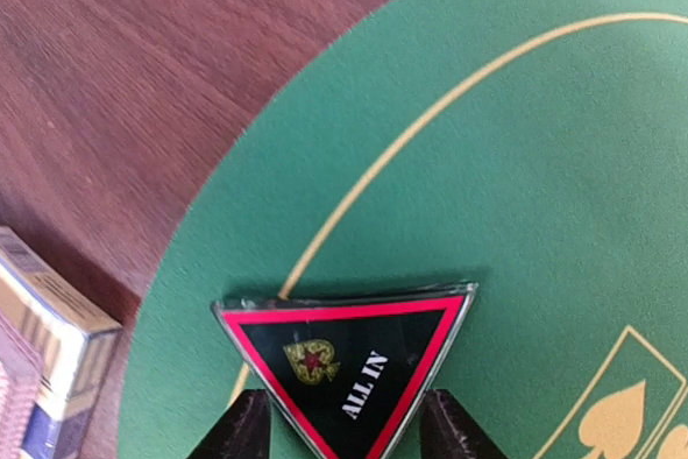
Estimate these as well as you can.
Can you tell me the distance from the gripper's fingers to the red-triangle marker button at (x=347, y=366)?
1.5 centimetres
